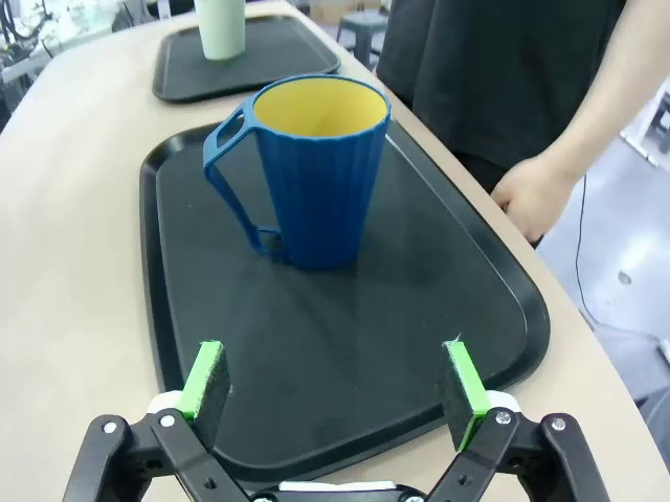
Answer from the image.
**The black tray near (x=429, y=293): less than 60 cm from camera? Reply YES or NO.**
YES

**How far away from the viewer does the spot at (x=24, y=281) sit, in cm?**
25.7 cm

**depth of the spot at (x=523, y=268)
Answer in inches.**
11.4 in

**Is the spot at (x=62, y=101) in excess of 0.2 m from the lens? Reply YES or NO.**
YES

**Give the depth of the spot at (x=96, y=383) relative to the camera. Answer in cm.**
21.4 cm

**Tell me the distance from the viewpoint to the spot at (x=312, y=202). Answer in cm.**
21.6 cm

